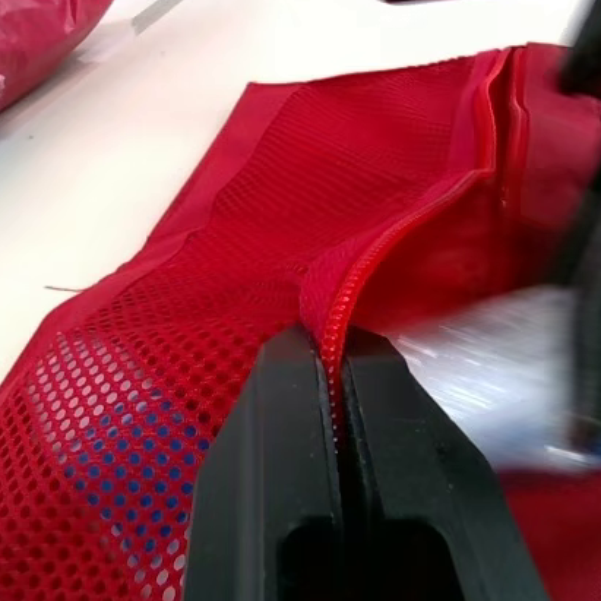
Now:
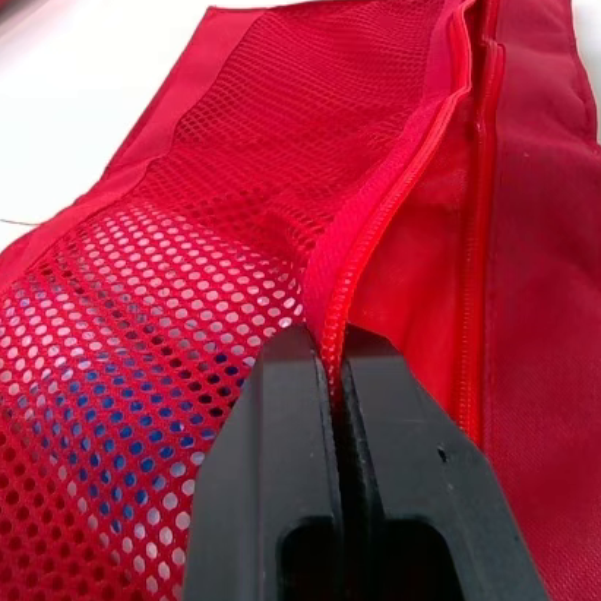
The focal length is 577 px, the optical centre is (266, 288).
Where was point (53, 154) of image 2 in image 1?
[88, 234]
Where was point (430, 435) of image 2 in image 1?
on the gripper
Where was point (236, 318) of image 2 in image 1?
hidden
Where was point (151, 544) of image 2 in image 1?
out of view
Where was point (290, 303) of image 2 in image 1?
hidden
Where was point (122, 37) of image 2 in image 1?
[158, 113]
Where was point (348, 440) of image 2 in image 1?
on the gripper
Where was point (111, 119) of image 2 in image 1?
[146, 199]
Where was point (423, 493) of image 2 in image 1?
on the gripper
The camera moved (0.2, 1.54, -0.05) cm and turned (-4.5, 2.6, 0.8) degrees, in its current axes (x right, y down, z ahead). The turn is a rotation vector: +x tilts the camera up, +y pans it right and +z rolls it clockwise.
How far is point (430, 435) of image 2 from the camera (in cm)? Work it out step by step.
Same point in image 1: it moves with the camera, so can't triangulate
Depth ≈ 6.6 cm
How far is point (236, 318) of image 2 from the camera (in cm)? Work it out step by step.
Same point in image 1: hidden, so can't triangulate
Depth ≈ 11.8 cm
